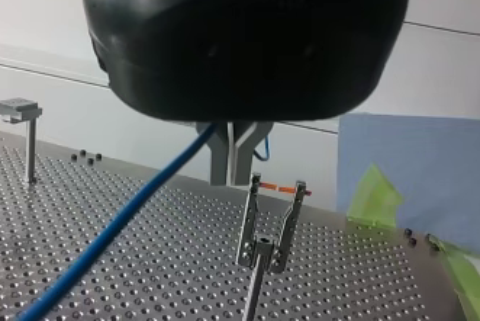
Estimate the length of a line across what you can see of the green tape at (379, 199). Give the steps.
True size ≈ 6.3 cm
Edges: (357, 190), (398, 204)
Size in the image = sqrt((398 - 357)^2 + (204 - 190)^2) = 43 px
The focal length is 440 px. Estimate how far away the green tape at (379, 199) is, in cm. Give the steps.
Depth = focal length * true size / size in the image = 440 * 6.3 / 43 = 64.5 cm
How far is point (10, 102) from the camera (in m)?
0.556
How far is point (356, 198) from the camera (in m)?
0.684
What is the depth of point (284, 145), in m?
1.134
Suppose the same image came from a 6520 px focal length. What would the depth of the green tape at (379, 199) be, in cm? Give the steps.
Depth = focal length * true size / size in the image = 6520 * 6.3 / 43 = 955.3 cm
